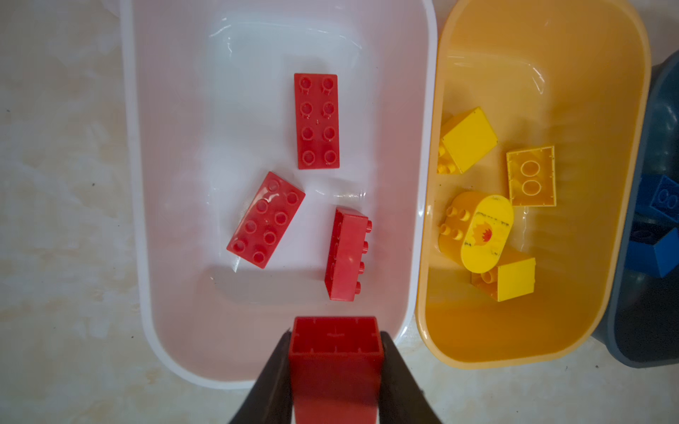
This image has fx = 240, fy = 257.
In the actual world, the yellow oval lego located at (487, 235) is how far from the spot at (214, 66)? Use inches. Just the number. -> 9.8
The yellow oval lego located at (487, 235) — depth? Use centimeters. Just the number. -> 19.7
